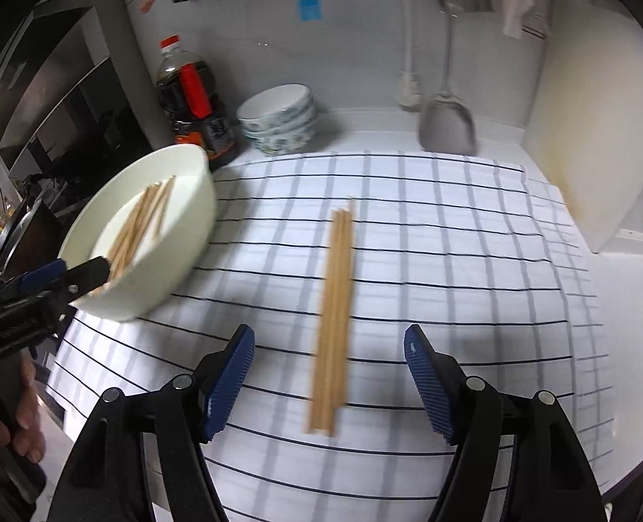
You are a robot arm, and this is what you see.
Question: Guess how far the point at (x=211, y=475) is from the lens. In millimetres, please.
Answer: 153

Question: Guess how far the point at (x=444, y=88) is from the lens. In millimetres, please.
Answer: 299

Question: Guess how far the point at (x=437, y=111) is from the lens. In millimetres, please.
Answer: 307

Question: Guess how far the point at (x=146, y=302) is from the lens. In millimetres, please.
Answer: 242

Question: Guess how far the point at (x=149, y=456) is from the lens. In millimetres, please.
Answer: 161

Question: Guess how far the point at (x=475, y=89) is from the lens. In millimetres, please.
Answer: 324

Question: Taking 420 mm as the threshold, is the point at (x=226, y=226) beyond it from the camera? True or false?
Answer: false

